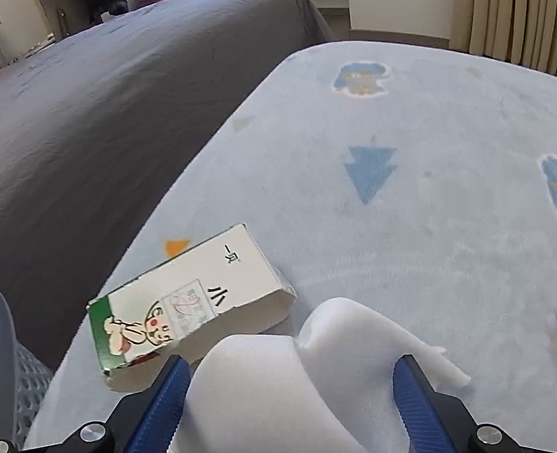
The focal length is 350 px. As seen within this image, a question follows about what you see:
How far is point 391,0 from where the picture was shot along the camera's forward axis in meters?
1.434

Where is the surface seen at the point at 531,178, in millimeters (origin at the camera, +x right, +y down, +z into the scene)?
(164, -38, 188)

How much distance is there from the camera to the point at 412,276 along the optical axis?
154mm

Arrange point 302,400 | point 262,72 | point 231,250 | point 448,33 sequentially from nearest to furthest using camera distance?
1. point 302,400
2. point 231,250
3. point 262,72
4. point 448,33

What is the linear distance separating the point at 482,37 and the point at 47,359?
184.0 cm

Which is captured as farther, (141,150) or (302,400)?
(141,150)

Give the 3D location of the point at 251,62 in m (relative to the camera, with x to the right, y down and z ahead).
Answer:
(-0.059, -0.349, 0.691)

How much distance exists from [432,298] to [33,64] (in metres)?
1.392

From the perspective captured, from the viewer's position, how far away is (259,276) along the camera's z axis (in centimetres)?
13.5

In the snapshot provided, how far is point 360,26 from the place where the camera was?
161.3 centimetres

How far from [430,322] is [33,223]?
414 millimetres

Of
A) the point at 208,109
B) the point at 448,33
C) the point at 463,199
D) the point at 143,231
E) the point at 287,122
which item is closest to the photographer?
the point at 463,199

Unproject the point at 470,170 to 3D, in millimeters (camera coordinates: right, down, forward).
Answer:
(120, -39, 199)

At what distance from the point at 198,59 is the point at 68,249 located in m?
0.376

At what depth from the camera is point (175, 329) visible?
0.125 metres

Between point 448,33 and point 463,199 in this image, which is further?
point 448,33

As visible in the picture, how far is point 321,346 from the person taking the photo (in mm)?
97

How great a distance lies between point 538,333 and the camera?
12.1 cm

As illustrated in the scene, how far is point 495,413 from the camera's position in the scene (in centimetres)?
10.4

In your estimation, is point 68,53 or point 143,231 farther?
point 68,53

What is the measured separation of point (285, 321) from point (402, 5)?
1825 mm

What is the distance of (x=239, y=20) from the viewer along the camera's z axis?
0.638m

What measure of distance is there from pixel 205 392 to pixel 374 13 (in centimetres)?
190.5
